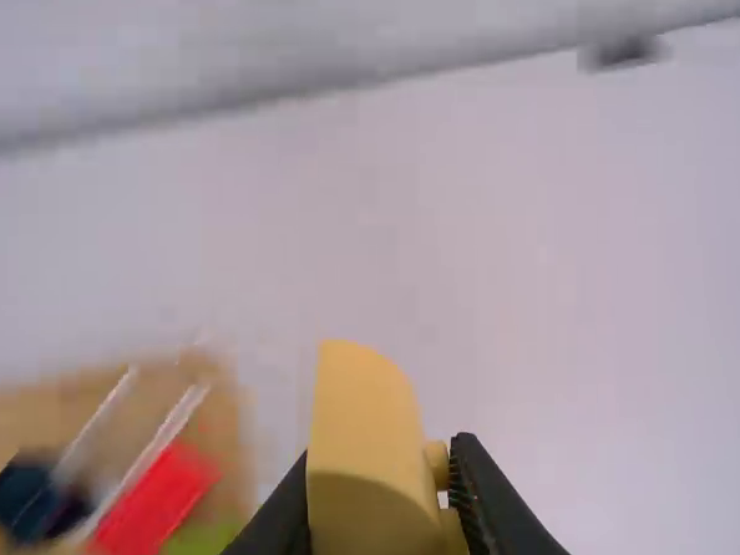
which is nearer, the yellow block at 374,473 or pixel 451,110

the yellow block at 374,473

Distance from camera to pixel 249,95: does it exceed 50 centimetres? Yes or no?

no

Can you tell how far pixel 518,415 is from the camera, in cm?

about 28.1 centimetres

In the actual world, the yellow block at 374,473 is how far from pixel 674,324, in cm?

about 30.3 centimetres

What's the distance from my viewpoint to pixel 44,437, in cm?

about 28.3 centimetres

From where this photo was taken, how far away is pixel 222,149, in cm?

about 36.9 centimetres

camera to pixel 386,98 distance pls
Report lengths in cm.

about 38.5 centimetres

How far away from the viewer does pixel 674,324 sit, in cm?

about 29.9 centimetres

